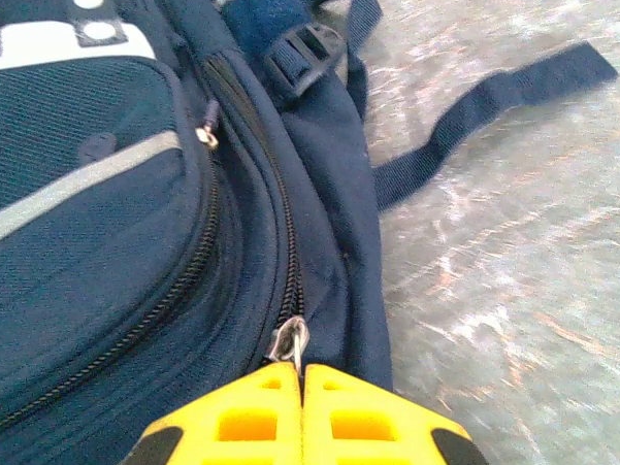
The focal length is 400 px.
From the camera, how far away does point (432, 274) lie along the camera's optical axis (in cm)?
18.9

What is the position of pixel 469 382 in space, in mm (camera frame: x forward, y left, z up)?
(170, -68, -63)

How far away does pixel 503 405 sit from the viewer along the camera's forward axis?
0.16 meters

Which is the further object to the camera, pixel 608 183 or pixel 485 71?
pixel 485 71

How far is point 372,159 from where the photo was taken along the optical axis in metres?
0.22

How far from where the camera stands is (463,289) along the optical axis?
7.21 inches

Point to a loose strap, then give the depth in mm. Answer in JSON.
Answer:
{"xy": [488, 96], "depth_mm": 198}

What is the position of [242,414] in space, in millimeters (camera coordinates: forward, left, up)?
(71, 12, -32)

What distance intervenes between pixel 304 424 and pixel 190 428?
1.8cm

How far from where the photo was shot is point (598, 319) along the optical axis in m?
0.16

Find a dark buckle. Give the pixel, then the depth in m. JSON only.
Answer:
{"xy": [302, 53], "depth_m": 0.178}

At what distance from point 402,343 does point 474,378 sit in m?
0.03

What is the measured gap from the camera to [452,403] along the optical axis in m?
0.17

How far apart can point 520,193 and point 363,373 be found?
0.392ft

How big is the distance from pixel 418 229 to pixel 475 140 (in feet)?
0.18

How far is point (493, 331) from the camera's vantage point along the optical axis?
174 millimetres

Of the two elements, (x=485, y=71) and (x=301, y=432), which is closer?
(x=301, y=432)

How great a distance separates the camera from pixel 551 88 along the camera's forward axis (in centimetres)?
20.0

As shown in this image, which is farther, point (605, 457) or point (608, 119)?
point (608, 119)
